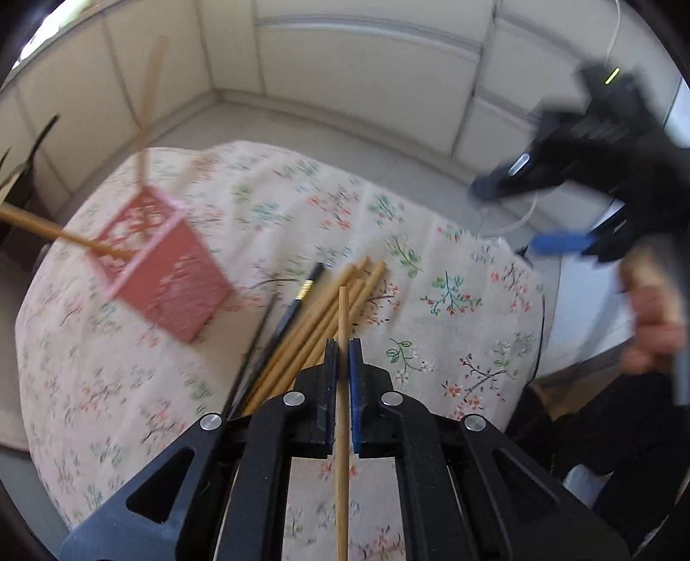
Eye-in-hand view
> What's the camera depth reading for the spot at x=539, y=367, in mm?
443 mm.
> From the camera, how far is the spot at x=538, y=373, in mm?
434 mm.
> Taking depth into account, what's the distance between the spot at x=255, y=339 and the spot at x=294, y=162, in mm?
223 mm.
